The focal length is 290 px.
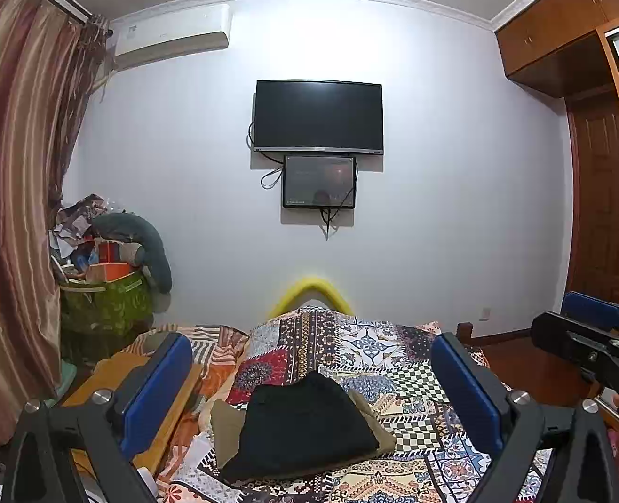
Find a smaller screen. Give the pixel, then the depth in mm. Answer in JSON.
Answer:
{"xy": [319, 180], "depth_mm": 1506}

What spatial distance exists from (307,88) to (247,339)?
130.4 cm

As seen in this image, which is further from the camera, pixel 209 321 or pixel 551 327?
pixel 209 321

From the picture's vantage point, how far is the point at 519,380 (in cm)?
127.5

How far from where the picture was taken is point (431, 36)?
143.3cm

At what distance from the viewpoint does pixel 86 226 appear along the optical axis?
134.6 centimetres

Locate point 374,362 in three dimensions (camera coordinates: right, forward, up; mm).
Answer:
(178, 741, -303)

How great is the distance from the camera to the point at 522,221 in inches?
64.81

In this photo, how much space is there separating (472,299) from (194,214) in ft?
6.08

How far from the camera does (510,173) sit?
5.216 ft

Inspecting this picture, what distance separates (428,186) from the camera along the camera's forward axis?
1.59m

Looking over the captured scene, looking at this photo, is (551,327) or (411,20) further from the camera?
(411,20)

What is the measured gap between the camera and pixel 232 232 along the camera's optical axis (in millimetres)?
1604

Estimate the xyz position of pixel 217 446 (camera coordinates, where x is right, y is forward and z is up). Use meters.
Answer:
(-0.162, 0.403, -0.338)

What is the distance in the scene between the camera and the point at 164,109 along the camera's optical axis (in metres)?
1.47

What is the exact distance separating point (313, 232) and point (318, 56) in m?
1.07

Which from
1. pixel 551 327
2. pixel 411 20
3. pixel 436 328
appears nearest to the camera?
pixel 551 327

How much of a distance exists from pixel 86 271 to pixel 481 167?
7.890ft
